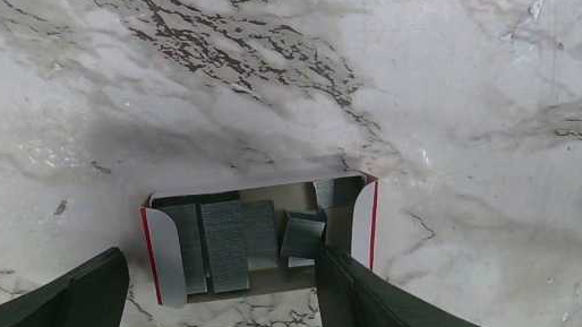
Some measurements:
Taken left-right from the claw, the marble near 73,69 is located 40 mm to the left.
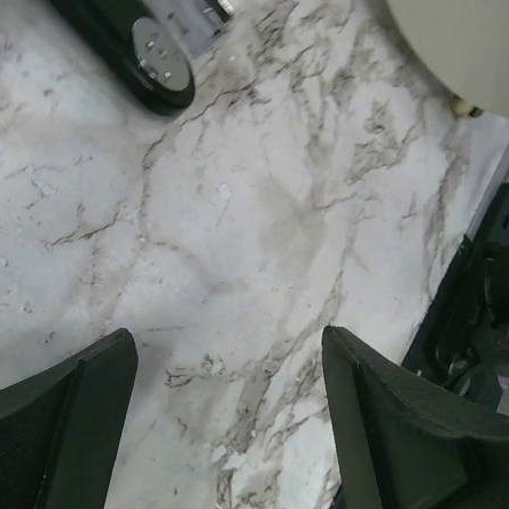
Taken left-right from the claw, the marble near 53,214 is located 62 mm to the left.
